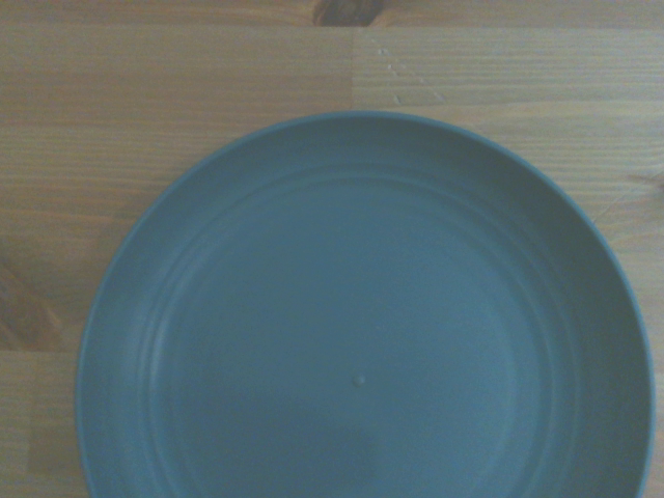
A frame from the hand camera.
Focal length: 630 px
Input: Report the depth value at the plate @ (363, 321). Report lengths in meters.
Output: 0.247
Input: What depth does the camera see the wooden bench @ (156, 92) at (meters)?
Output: 0.271
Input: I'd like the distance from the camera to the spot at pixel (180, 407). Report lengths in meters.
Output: 0.245
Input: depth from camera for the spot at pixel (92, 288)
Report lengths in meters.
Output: 0.257
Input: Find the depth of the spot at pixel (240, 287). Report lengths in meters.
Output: 0.250
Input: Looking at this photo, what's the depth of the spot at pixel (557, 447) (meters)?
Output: 0.237
